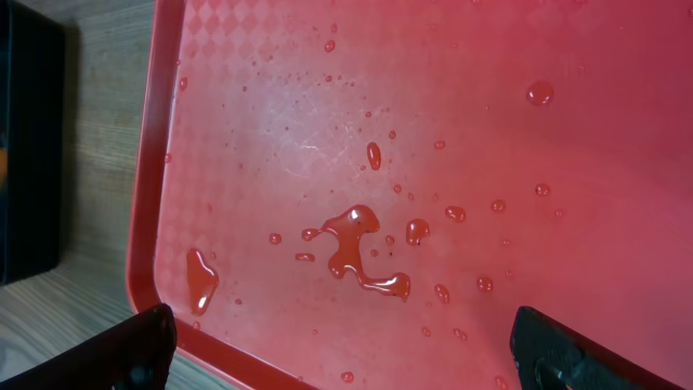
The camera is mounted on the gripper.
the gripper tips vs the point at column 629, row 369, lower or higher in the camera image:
Higher.
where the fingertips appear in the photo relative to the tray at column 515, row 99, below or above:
Below.
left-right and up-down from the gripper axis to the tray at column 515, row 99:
0.084 metres right, 0.042 metres up.
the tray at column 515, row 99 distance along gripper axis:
0.103 metres.
